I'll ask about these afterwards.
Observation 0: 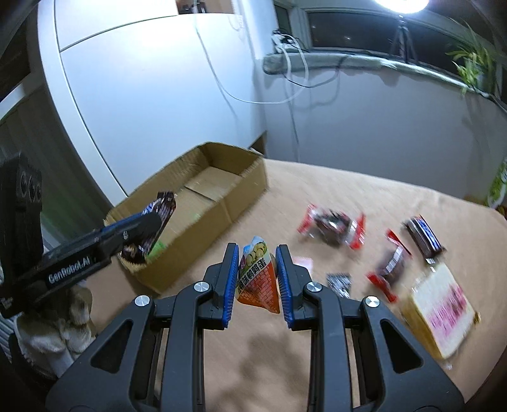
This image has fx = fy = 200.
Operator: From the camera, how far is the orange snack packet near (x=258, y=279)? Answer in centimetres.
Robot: 10.0
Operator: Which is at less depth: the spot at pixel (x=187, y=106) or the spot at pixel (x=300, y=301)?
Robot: spot at pixel (x=300, y=301)
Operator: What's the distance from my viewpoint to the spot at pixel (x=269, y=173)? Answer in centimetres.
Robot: 36.8
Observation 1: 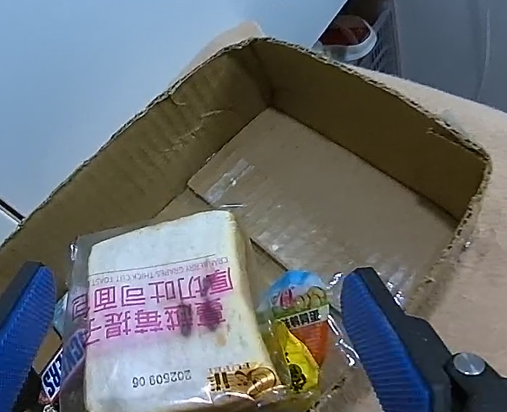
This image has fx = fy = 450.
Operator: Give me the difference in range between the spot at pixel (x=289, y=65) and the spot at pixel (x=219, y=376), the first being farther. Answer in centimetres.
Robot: 8.0
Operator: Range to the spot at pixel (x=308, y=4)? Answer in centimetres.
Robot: 46.7
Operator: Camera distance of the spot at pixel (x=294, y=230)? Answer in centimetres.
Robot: 24.4
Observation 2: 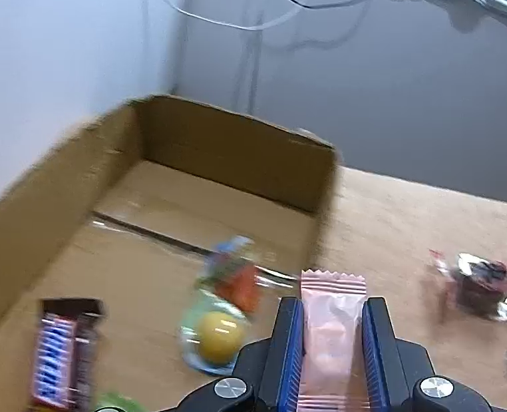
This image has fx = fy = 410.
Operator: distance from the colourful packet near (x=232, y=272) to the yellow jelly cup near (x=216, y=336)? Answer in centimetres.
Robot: 4.4
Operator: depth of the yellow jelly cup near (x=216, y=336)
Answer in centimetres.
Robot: 20.6
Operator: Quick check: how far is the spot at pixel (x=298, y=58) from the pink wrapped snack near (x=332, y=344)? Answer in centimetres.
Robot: 67.7
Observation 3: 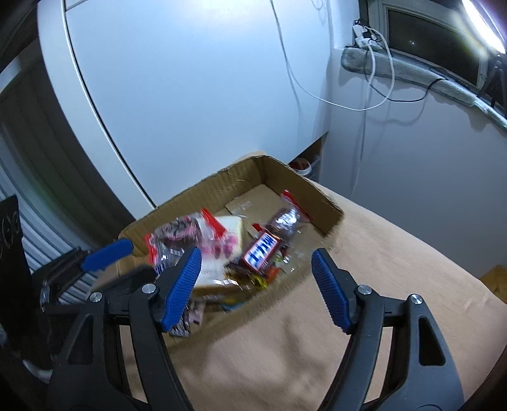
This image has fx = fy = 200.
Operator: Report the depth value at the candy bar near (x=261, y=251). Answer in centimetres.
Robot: 18.6
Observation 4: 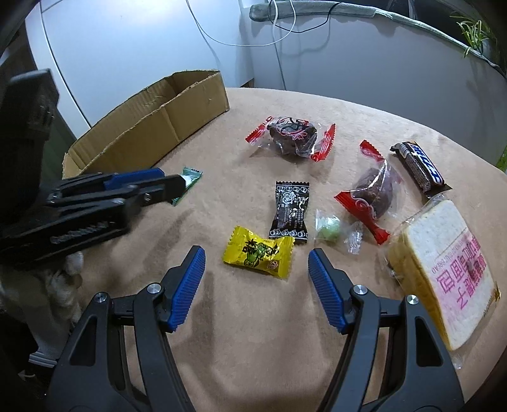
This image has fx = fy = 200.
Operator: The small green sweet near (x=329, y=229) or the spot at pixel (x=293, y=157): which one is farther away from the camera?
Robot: spot at pixel (x=293, y=157)
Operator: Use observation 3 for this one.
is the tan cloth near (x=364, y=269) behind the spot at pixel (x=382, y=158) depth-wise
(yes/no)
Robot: No.
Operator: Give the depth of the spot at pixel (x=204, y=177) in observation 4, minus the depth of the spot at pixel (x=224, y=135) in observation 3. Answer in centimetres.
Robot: -16.1
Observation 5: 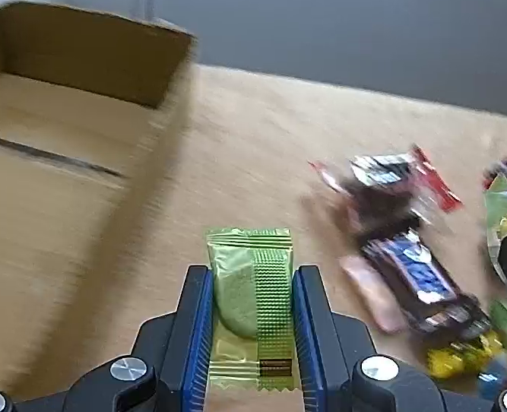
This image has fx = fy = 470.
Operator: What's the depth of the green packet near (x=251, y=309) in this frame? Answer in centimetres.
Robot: 11.5
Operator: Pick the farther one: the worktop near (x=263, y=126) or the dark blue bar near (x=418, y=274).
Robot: worktop
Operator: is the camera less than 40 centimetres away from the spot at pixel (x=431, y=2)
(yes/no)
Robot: No.
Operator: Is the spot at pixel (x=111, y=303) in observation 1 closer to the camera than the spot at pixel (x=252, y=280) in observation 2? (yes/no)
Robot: Yes.
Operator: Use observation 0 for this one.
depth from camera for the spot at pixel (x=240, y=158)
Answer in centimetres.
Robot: 34.4
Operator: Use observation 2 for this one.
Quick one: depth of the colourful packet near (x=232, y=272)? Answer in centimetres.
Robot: 23.8
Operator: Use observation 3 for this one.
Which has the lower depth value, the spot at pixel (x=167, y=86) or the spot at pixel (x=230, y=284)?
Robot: spot at pixel (x=230, y=284)
